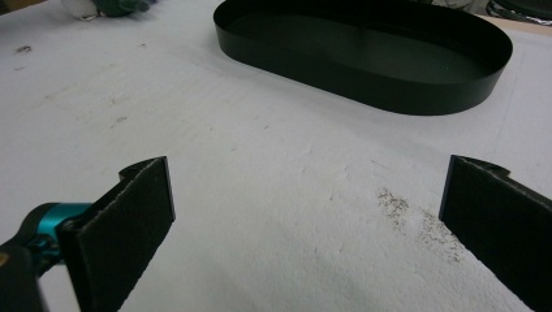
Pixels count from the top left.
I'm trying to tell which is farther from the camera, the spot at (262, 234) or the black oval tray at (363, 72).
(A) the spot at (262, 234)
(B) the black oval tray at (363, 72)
B

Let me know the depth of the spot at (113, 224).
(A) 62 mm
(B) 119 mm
A

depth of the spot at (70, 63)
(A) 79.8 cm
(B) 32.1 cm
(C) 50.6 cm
B

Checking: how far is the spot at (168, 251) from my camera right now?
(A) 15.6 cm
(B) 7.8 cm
A

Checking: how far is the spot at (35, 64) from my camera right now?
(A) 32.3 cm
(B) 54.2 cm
A

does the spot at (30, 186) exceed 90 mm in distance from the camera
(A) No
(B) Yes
B

